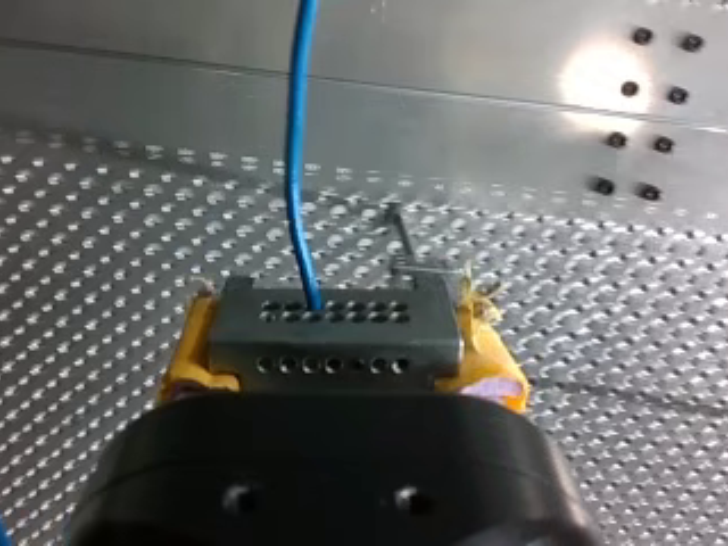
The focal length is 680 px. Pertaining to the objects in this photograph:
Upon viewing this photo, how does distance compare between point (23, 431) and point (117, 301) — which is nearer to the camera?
point (117, 301)

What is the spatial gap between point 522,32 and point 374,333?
34.4 centimetres

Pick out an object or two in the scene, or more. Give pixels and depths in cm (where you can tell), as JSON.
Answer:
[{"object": "blue cable", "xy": [299, 137]}, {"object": "grey connector", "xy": [328, 326], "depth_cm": 11.7}]

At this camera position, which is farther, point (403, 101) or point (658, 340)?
point (658, 340)

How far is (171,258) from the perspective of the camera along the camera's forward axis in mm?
450

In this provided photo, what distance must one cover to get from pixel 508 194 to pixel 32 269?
319 millimetres

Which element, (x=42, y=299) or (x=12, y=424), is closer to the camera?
(x=42, y=299)

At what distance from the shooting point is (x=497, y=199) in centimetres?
44.6

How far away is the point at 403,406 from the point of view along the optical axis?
85mm

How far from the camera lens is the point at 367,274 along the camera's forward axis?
0.461 m

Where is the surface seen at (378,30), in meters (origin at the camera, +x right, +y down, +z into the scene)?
(0.009, -0.143, 0.405)

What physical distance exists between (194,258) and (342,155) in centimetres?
12.0

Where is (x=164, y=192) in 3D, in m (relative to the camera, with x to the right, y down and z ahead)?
(-0.128, -0.052, 0.434)

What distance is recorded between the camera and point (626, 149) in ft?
1.437

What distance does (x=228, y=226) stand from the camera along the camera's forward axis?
1.457 ft

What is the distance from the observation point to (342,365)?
11.5cm

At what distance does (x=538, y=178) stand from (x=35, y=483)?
0.431 m

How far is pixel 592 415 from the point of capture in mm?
507
